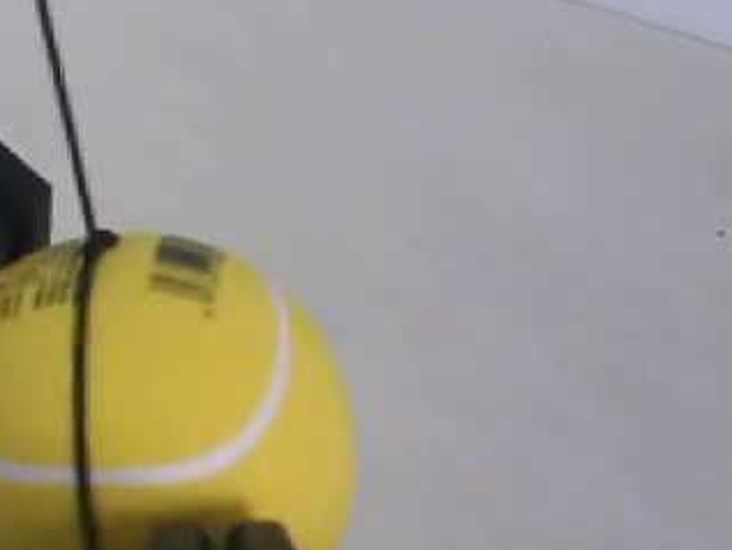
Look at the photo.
Q: I need to know which of the spot at column 160, row 12 and the spot at column 174, row 338 is farther from the camera. Tell me briefly.
A: Probably the spot at column 160, row 12.
Q: I need to know which of the spot at column 144, row 354 and the spot at column 661, row 449 is farther from the camera. Tell me briefly.
A: Probably the spot at column 661, row 449.
Q: I need to know which of the spot at column 453, row 509 and the ball @ column 135, row 447 is farther from the camera. Tell me briefly.
A: Probably the spot at column 453, row 509.
Q: Range to the spot at column 68, row 361, in meters? Tell me briefly.
A: About 0.107 m from the camera.
Q: Depth to the spot at column 213, row 470, please. (Unit: meters) Answer in a sentence.
A: I'd estimate 0.108 m.
Q: how far away is the ball @ column 135, row 447 from the spot at column 174, row 338
(Unit: meters) Tell me briefly.
A: Around 0.012 m.
